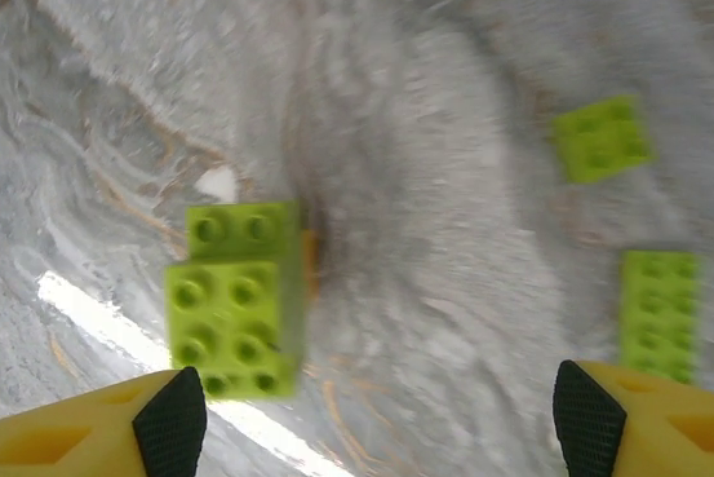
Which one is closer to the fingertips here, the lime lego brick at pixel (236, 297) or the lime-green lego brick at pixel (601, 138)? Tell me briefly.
It's the lime lego brick that's closer.
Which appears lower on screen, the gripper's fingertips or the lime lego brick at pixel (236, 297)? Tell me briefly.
In the camera image, the gripper's fingertips appear lower than the lime lego brick at pixel (236, 297).
